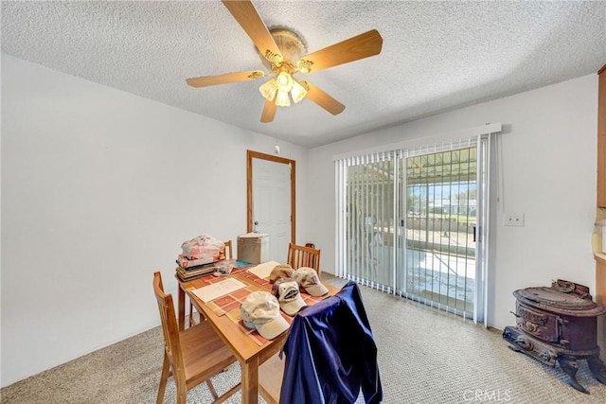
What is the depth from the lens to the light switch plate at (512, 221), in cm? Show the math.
Edge pixels: (503, 220), (524, 220)
Physical size across the line of sight ≈ 20.8 cm
Size in pixels = 524 − 503 = 21 px
Focal length ≈ 200 px
Depth = focal length × physical size ÷ size in pixels = 200 × 20.8 ÷ 21 = 198.1 cm
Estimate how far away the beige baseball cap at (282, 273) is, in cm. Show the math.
Edge pixels: (268, 277), (293, 268)
Physical size across the line of sight ≈ 17.7 cm
Size in pixels = √((293 − 268)² + (277 − 268)²) = 27 px
Depth = focal length × physical size ÷ size in pixels = 200 × 17.7 ÷ 27 = 131.1 cm
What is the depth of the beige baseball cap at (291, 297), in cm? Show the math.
Edge pixels: (280, 279), (297, 313)
Physical size across the line of sight ≈ 19.8 cm
Size in pixels = √((297 − 280)² + (313 − 279)²) = 38 px
Depth = focal length × physical size ÷ size in pixels = 200 × 19.8 ÷ 38 = 104.2 cm
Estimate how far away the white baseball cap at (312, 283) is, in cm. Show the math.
Edge pixels: (299, 267), (322, 296)
Physical size across the line of sight ≈ 22.8 cm
Size in pixels = √((322 − 299)² + (296 − 267)²) = 37 px
Depth = focal length × physical size ÷ size in pixels = 200 × 22.8 ÷ 37 = 123.2 cm
